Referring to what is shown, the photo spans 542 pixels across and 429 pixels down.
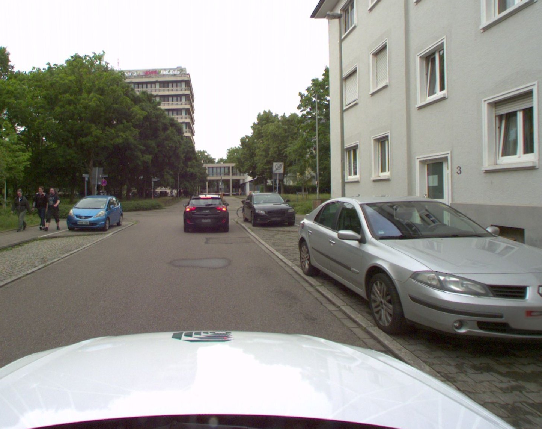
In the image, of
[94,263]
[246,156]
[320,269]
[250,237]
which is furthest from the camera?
[246,156]

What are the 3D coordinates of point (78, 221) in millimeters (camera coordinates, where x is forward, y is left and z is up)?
(13826, 7955, -312)

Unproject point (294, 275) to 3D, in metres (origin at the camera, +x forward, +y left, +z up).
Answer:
(6.93, -0.37, -1.09)

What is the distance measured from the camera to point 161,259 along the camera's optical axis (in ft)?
26.5

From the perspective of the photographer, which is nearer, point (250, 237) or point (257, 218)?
point (250, 237)

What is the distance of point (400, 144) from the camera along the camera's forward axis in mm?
12484

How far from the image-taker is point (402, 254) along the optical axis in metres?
4.07

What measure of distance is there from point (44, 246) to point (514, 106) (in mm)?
12449

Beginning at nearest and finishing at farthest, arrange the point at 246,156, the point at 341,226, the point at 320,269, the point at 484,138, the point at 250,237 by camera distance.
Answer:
the point at 341,226 → the point at 320,269 → the point at 484,138 → the point at 250,237 → the point at 246,156

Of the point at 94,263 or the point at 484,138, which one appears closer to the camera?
the point at 94,263

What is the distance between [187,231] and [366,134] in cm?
778

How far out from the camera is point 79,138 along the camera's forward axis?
31.4 metres

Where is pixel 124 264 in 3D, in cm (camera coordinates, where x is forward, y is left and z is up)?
(766, 326, -112)

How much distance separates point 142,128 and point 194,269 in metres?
30.7

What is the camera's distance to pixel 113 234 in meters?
14.1

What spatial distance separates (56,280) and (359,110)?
42.2ft

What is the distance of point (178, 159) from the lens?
127 feet

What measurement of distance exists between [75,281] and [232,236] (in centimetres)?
692

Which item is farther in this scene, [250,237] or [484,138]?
[250,237]

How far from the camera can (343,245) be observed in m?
5.21

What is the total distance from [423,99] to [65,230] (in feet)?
45.7

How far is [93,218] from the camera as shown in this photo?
14012 millimetres

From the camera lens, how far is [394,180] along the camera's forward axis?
13.0 metres
